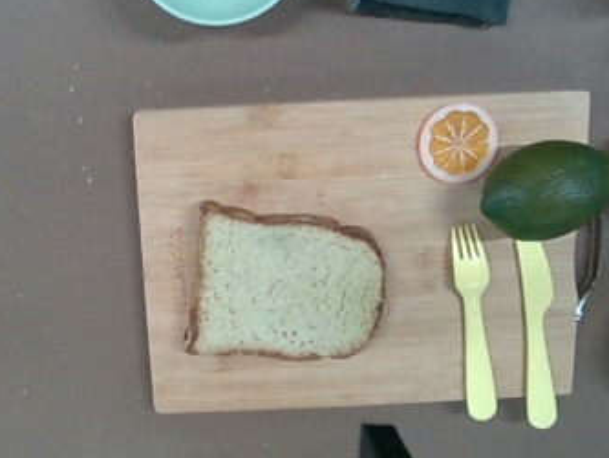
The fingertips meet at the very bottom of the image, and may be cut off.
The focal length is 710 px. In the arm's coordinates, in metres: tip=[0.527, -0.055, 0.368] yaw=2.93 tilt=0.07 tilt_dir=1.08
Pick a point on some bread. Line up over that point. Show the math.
Bread: at (291, 288)
Where the gripper would land: (193, 172)
Offset right in the picture ~ 0.070 m
Offset up in the picture ~ -0.084 m
Picture right, in the arm's axes = (cos(yaw), sin(yaw)) = (cos(2.93), sin(2.93)) = (-0.978, 0.210)
Picture up, in the arm's axes = (-sin(yaw), cos(yaw)) = (-0.210, -0.978)
Move = offset right * picture right + offset up * picture up = 0.070 * (-0.978, 0.210) + (-0.084) * (-0.210, -0.978) = (-0.051, 0.097) m
Goal = tip + move = (0.527, -0.055) + (-0.051, 0.097) = (0.476, 0.042) m
Distance to move = sqrt((-0.051)**2 + 0.097**2) = 0.110 m
Lined up before moving (within 0.02 m)? 0.110 >= 0.02, so no
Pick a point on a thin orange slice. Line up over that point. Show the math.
Thin orange slice: at (458, 134)
Where the gripper would land: (193, 172)
Offset right in the picture ~ 0.191 m
Offset up in the picture ~ 0.027 m
Picture right, in the arm's axes = (cos(yaw), sin(yaw)) = (cos(2.93), sin(2.93)) = (-0.978, 0.210)
Picture up, in the arm's axes = (-sin(yaw), cos(yaw)) = (-0.210, -0.978)
Move = offset right * picture right + offset up * picture up = 0.191 * (-0.978, 0.210) + 0.027 * (-0.210, -0.978) = (-0.192, 0.014) m
Goal = tip + move = (0.527, -0.055) + (-0.192, 0.014) = (0.335, -0.041) m
Distance to move = sqrt((-0.192)**2 + 0.014**2) = 0.193 m
Lined up before moving (within 0.02 m)? 0.193 >= 0.02, so no
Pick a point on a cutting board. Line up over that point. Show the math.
Cutting board: at (339, 160)
Where the gripper would land: (193, 172)
Offset right in the picture ~ 0.107 m
Offset up in the picture ~ 0.008 m
Picture right, in the arm's axes = (cos(yaw), sin(yaw)) = (cos(2.93), sin(2.93)) = (-0.978, 0.210)
Picture up, in the arm's axes = (-sin(yaw), cos(yaw)) = (-0.210, -0.978)
Move = offset right * picture right + offset up * picture up = 0.107 * (-0.978, 0.210) + 0.008 * (-0.210, -0.978) = (-0.106, 0.015) m
Goal = tip + move = (0.527, -0.055) + (-0.106, 0.015) = (0.421, -0.040) m
Distance to move = sqrt((-0.106)**2 + 0.015**2) = 0.107 m
Lined up before moving (within 0.02 m)? 0.107 >= 0.02, so no
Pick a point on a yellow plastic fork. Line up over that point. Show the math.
Yellow plastic fork: at (469, 262)
Where the gripper would land: (193, 172)
Offset right in the picture ~ 0.202 m
Offset up in the picture ~ -0.068 m
Picture right, in the arm's axes = (cos(yaw), sin(yaw)) = (cos(2.93), sin(2.93)) = (-0.978, 0.210)
Picture up, in the arm's axes = (-sin(yaw), cos(yaw)) = (-0.210, -0.978)
Move = offset right * picture right + offset up * picture up = 0.202 * (-0.978, 0.210) + (-0.068) * (-0.210, -0.978) = (-0.183, 0.109) m
Goal = tip + move = (0.527, -0.055) + (-0.183, 0.109) = (0.344, 0.054) m
Distance to move = sqrt((-0.183)**2 + 0.109**2) = 0.213 m
Lined up before moving (within 0.02 m)? 0.213 >= 0.02, so no
